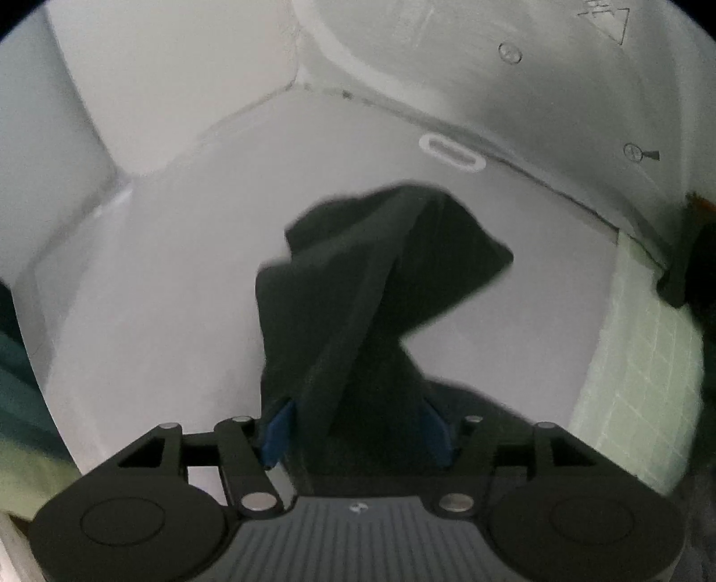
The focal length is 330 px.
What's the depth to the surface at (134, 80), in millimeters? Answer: 303mm
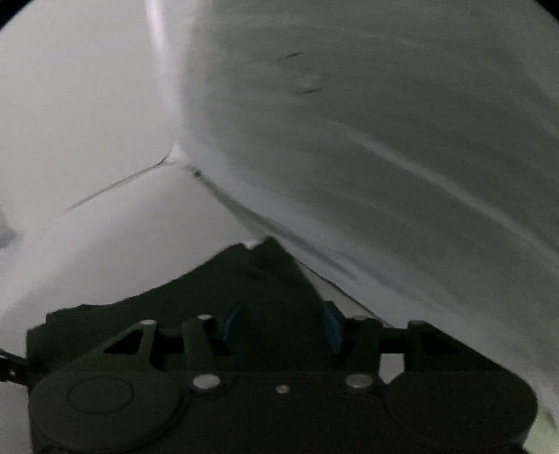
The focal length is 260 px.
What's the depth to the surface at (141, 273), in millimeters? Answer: 240mm
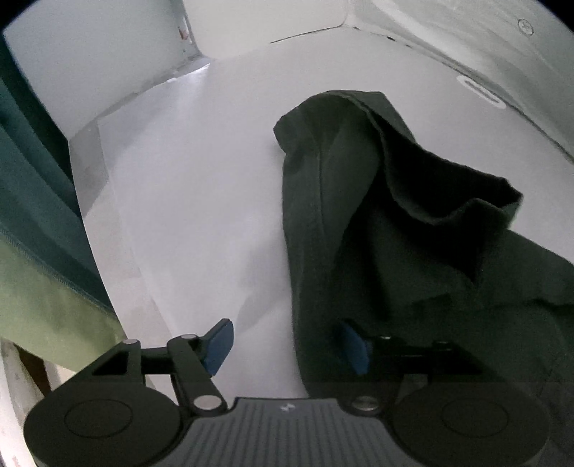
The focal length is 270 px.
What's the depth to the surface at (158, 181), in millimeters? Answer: 266mm
